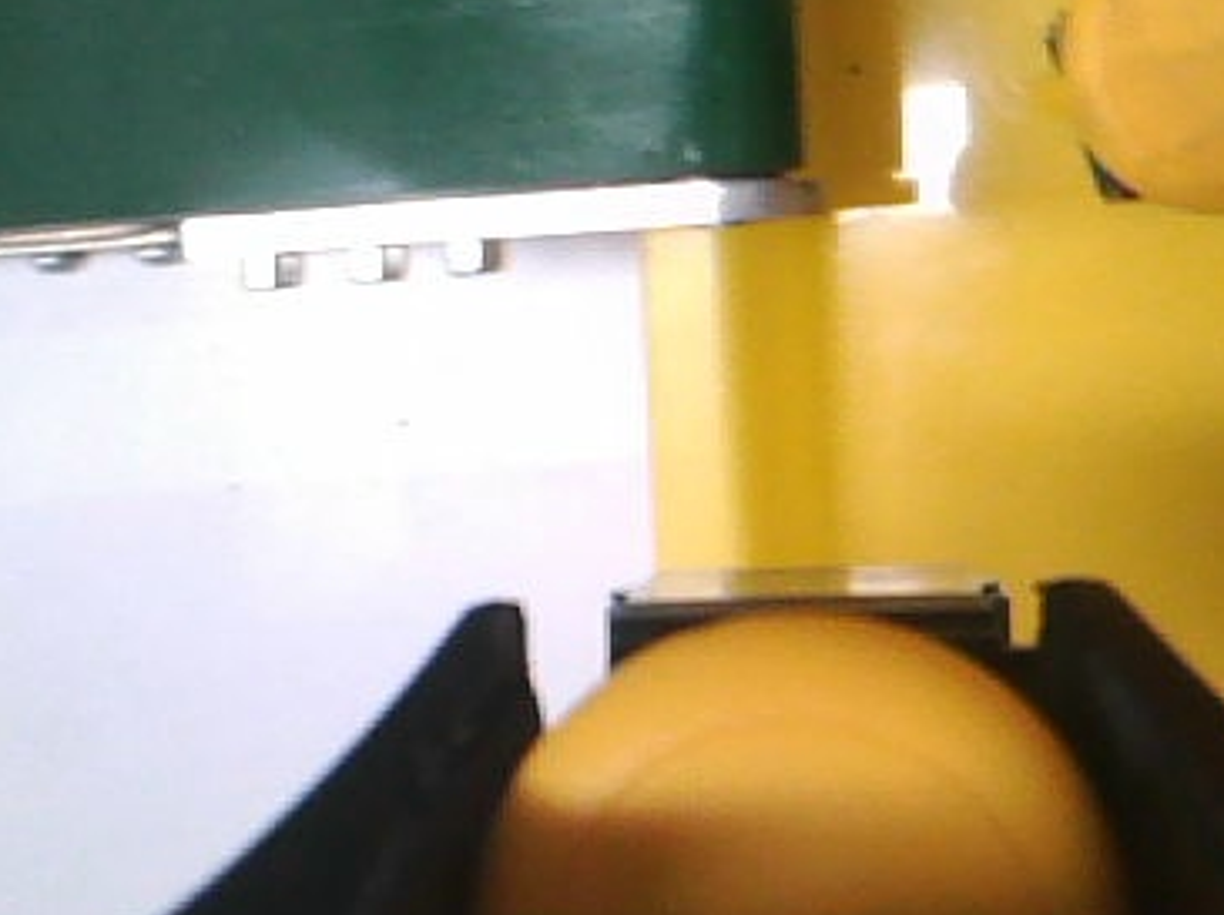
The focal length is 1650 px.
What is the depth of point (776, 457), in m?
0.256
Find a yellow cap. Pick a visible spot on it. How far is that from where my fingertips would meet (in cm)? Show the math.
Where the fingertips would meet: pixel (815, 726), depth ≈ 11.7 cm
Yellow cap: pixel (803, 873), depth ≈ 8.6 cm
Ahead = object depth - fingertip depth = 8.6 - 11.7 = -3.1 cm
Right of the fingertips ≈ -0.1 cm
Down from the fingertips ≈ -0.1 cm
Total distance = sqrt(ahead^2 + right^2 + down^2) = sqrt((-3.1)^2 + (-0.1)^2 + (-0.1)^2) = 3.1 cm
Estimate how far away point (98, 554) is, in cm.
29.6
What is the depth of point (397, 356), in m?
0.286
